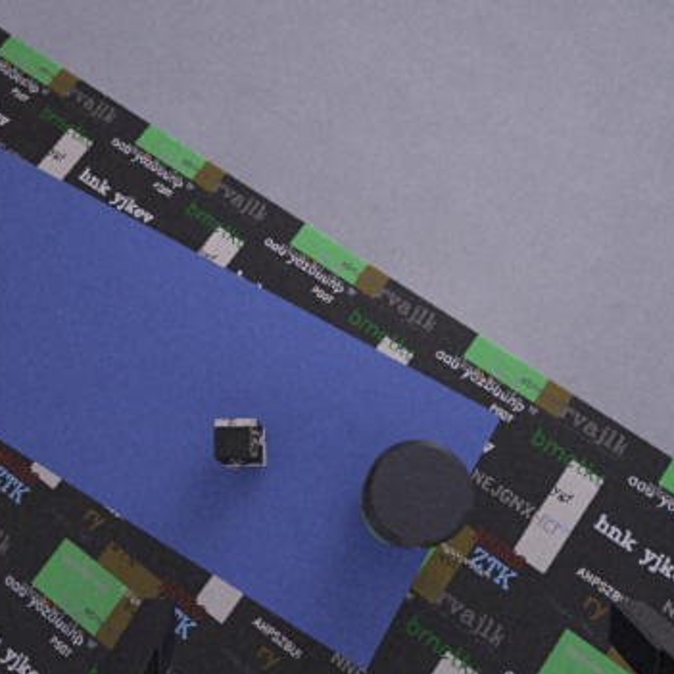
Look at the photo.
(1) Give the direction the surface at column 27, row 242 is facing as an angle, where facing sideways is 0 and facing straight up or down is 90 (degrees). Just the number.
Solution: 90
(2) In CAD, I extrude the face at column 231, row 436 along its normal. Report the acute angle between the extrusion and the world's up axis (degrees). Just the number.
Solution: 0
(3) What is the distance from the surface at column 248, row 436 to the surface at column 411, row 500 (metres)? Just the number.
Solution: 0.128
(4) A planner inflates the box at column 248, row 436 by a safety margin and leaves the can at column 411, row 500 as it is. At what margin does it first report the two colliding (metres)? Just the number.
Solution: 0.076
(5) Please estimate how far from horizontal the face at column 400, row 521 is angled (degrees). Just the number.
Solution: 1
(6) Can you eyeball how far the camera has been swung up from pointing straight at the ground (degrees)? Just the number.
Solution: 16
